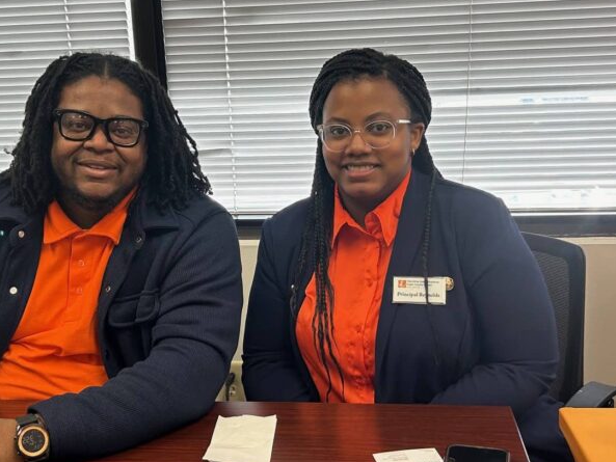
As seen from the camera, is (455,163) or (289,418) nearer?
(289,418)

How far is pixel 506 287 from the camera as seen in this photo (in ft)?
5.02

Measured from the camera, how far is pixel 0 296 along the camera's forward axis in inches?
56.9

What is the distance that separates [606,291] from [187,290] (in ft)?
5.31

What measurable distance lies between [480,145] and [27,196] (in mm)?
1580

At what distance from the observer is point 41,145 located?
5.11 ft

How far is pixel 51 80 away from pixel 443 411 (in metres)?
1.21

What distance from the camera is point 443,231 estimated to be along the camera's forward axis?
62.6 inches

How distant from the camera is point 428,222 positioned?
1588mm

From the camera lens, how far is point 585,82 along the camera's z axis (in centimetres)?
227

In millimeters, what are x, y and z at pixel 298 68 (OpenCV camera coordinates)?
(-38, -611, 2351)

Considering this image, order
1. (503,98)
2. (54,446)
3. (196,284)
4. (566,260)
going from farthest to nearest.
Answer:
(503,98)
(566,260)
(196,284)
(54,446)

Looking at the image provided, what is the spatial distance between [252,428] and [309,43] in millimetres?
1566

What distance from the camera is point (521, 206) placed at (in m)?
2.39

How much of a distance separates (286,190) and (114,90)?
3.43 feet

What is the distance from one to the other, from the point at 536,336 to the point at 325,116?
0.73 m

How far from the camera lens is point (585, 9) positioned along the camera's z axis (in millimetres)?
2223

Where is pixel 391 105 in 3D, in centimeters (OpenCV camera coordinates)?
(20, -31, 156)

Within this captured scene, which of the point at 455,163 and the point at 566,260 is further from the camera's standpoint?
the point at 455,163

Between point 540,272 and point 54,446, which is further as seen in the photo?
point 540,272

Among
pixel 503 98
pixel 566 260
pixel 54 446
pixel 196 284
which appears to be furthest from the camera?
pixel 503 98

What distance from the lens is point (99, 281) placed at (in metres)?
1.48

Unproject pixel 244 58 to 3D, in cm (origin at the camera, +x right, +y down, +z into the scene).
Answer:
(-24, -65, 236)
